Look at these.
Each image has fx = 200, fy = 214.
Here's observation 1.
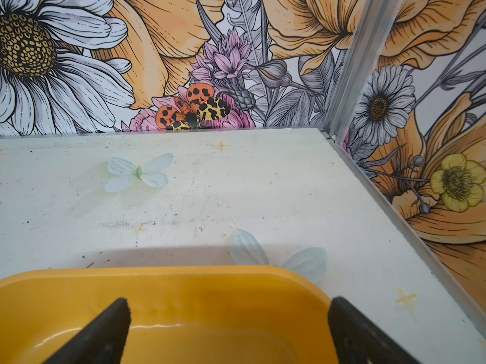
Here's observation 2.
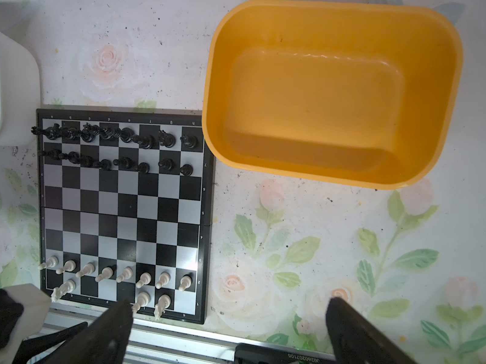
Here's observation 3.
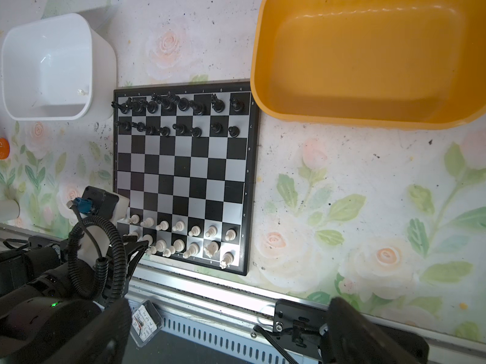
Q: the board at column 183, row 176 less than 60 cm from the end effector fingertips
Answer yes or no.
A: Yes.
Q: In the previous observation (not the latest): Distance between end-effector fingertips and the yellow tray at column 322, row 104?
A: The gap between the jaw tips and the yellow tray at column 322, row 104 is about 26.5 cm.
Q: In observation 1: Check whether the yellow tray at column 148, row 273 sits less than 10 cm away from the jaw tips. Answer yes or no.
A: Yes.
